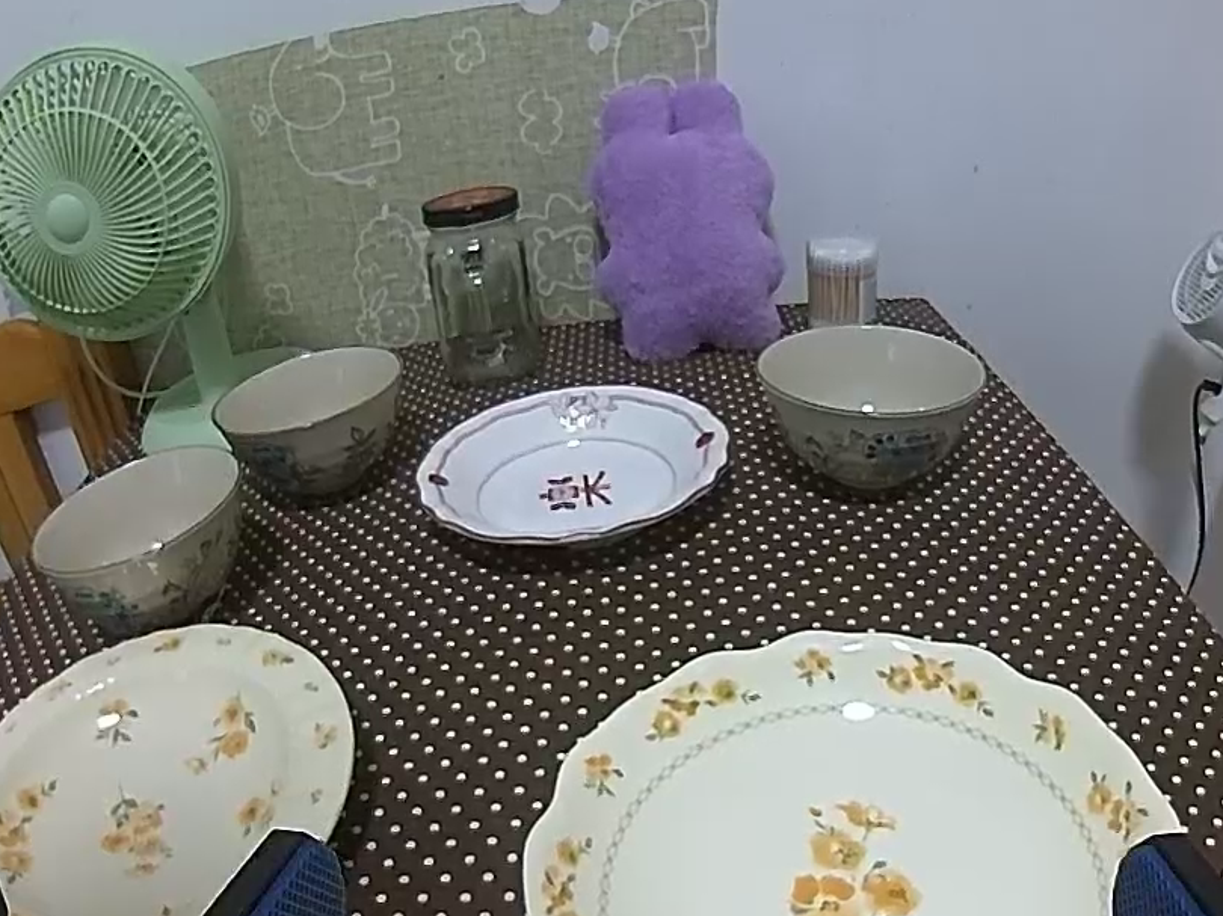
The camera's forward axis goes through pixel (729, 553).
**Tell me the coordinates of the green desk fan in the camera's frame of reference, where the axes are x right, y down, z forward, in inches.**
-15.2, -9.9, 17.2

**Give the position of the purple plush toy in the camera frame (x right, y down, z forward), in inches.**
-1.4, -11.4, 25.1

